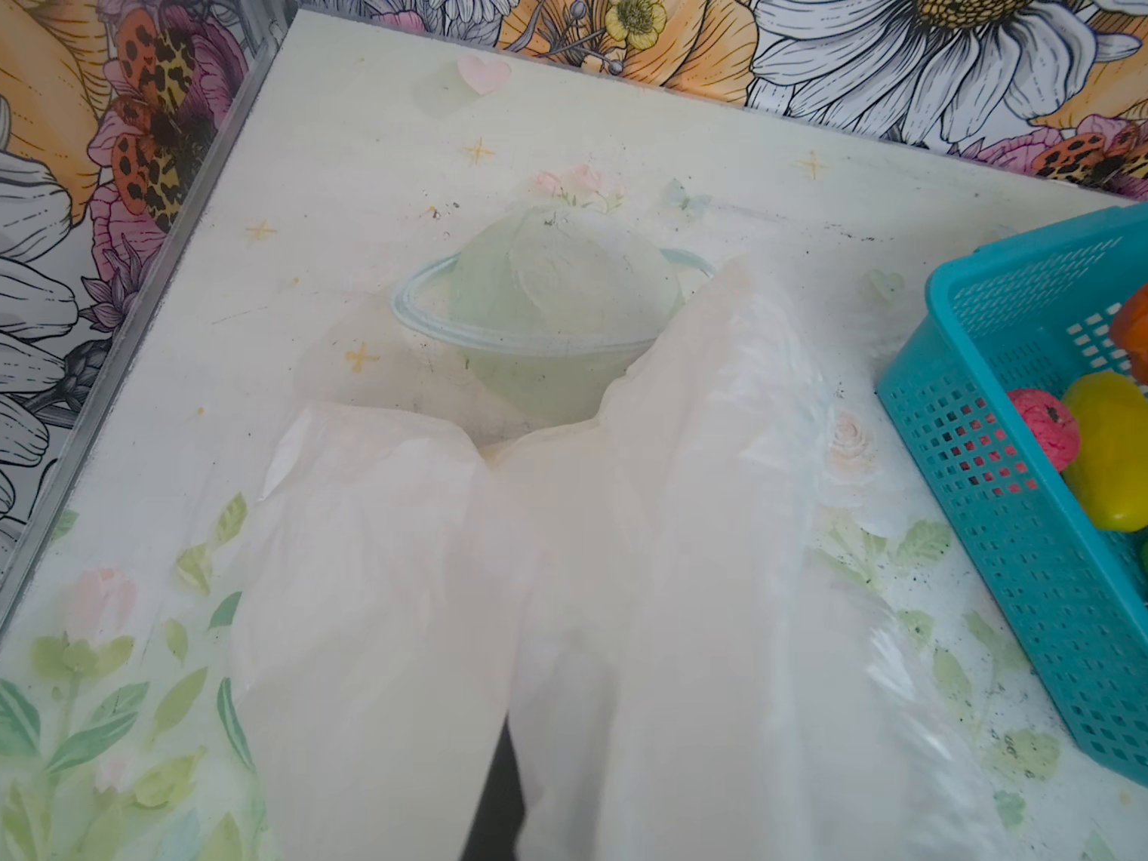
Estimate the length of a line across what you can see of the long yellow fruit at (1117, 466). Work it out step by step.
Actual size ≈ 11.3 cm
Edges: (1116, 373), (1118, 530)
Apparent size = √((1118 − 1116)² + (530 − 373)²) = 157 px
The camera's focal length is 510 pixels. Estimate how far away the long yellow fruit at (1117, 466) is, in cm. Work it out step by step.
Depth = focal length × actual size ÷ apparent size = 510 × 11.3 ÷ 157 = 36.7 cm
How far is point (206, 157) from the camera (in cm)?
47.7
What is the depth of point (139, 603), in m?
0.31
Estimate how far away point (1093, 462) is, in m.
0.38
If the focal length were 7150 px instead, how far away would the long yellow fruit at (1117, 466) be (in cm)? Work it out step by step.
Depth = focal length × actual size ÷ apparent size = 7150 × 11.3 ÷ 157 = 514.6 cm
